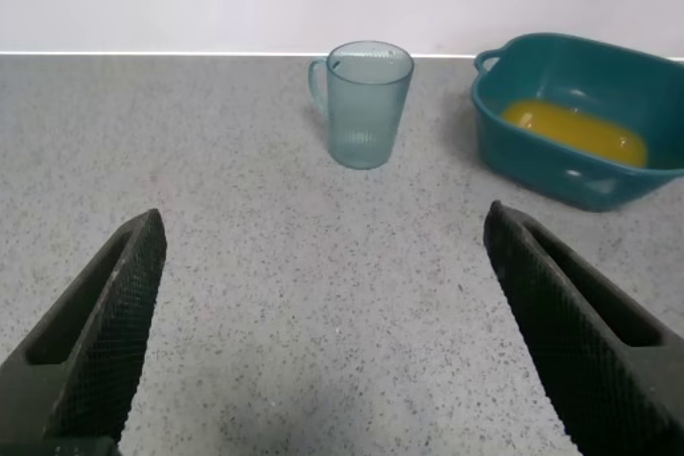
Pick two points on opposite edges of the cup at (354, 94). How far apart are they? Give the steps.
Physical span ~ 12.5 cm
Edges: (337, 162), (368, 42)
Span in pixels = sqrt((368 - 337)**2 + (162 - 42)**2) = 124 px
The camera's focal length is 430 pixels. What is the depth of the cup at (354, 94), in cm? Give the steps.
Distance = focal length * physical span / span in pixels = 430 * 12.5 / 124 = 43.3 cm
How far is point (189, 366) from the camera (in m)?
0.336
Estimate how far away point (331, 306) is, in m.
0.366
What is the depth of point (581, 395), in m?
0.083
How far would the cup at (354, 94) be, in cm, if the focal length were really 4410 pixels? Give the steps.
Distance = focal length * physical span / span in pixels = 4410 * 12.5 / 124 = 444.6 cm
